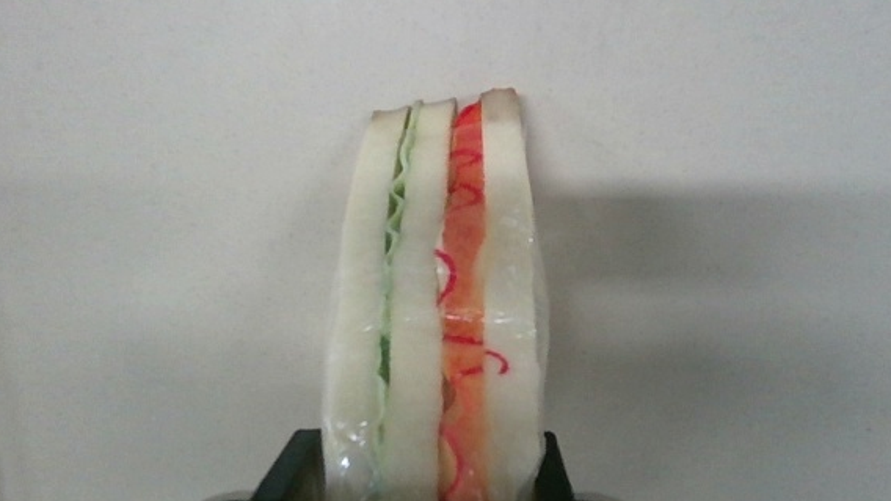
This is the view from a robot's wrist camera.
<question>Measure how far the wrapped white-bread sandwich is from the gripper's fingertips. Round it.</question>
<answer>4 cm.</answer>
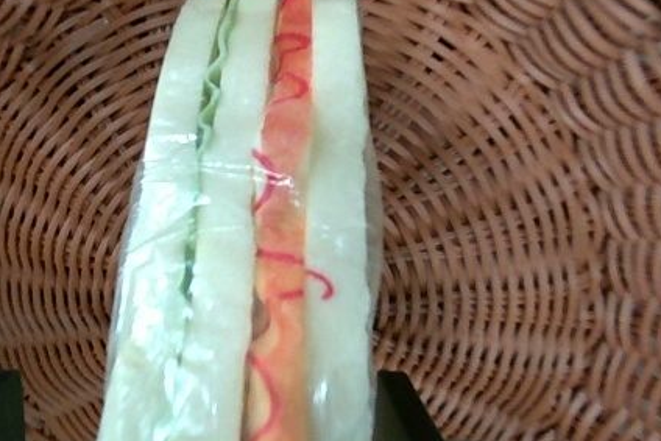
<question>Measure how far the sandwich at (245,321) is from the gripper's fingertips. Round it.</question>
<answer>6 cm.</answer>
